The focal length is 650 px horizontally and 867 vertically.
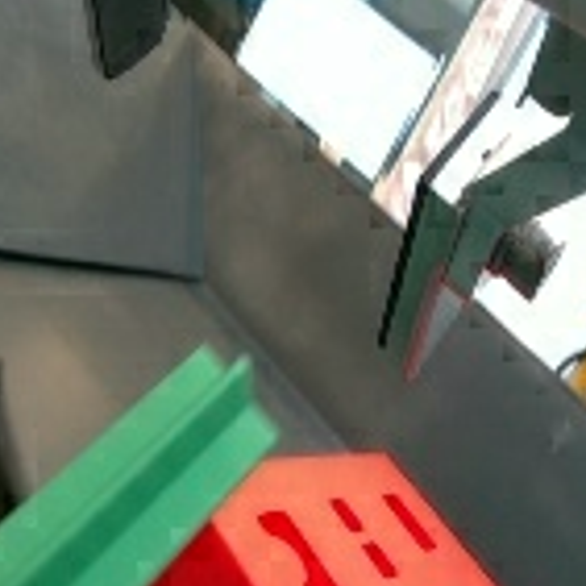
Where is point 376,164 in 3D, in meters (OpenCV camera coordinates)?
(0.299, -0.354, 2.420)

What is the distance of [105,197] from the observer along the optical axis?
51.5 cm

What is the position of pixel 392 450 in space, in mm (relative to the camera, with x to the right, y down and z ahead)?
(85, 103, 574)

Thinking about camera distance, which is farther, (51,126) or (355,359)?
(355,359)

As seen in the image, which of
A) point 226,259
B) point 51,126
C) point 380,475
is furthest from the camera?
point 226,259

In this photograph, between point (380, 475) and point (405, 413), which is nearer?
point (380, 475)

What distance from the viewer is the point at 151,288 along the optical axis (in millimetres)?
547

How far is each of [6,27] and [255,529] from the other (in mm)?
322

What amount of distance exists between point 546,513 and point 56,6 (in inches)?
19.25

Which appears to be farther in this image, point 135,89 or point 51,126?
point 135,89

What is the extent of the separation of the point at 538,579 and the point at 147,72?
1.522 ft

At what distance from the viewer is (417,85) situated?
238.0 centimetres

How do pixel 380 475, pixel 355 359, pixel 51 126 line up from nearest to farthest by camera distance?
pixel 380 475
pixel 51 126
pixel 355 359

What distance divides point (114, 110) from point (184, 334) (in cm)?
15.6

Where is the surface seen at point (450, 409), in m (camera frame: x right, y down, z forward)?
(0.133, 0.074, 0.567)

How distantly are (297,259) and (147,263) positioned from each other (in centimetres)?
14.6

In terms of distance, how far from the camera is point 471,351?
570 millimetres

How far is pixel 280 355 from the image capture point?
61.1cm

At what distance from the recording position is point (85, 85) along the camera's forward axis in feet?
1.662

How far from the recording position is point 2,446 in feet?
0.626

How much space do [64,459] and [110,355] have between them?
0.109 m

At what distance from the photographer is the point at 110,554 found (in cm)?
16.5

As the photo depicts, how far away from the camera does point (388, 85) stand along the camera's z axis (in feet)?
7.931
